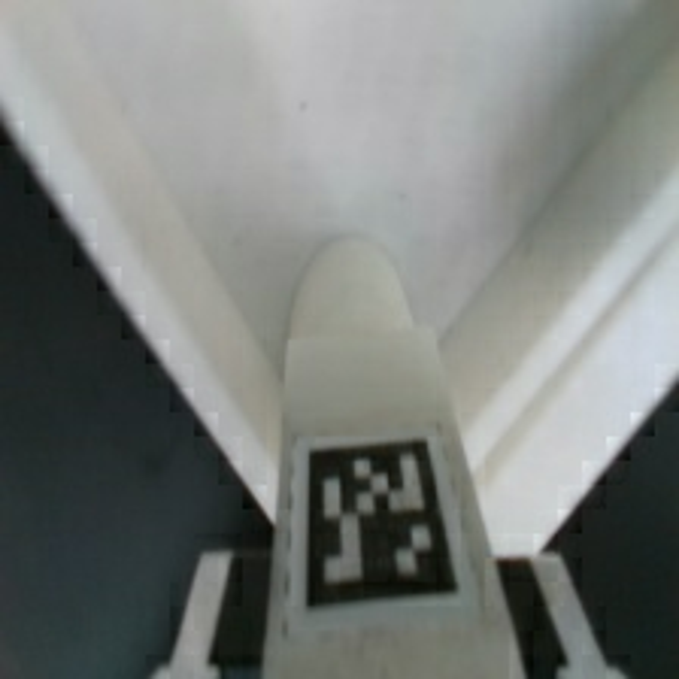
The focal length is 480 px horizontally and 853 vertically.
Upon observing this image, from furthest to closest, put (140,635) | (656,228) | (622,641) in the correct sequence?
(622,641) → (140,635) → (656,228)

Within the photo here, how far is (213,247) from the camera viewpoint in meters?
0.12

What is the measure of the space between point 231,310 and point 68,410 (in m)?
0.05

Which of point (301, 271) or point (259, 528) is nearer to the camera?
point (301, 271)

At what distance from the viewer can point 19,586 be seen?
142 mm

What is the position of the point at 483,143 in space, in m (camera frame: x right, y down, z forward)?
(0.036, -0.028, 0.125)

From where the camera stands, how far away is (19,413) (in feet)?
0.42

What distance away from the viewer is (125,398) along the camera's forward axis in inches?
5.19

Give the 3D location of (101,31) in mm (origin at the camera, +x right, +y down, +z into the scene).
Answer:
(-55, -38, 108)

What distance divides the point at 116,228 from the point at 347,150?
5.5cm

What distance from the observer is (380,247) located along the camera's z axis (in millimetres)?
128

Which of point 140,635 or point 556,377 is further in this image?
point 140,635

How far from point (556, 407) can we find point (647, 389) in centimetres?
2.3

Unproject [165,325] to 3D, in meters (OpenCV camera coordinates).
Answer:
(-0.041, -0.001, 0.111)

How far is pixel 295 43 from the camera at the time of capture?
0.11 meters

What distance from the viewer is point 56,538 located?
0.14m

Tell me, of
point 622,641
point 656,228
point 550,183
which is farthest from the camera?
point 622,641

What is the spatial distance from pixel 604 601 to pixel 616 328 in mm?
89

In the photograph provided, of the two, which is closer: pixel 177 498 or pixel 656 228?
pixel 656 228

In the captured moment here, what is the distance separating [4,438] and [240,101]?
84mm

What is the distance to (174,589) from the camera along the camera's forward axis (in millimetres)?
149

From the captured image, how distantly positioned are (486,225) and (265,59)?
63mm

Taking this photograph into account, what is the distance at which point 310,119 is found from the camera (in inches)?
4.64
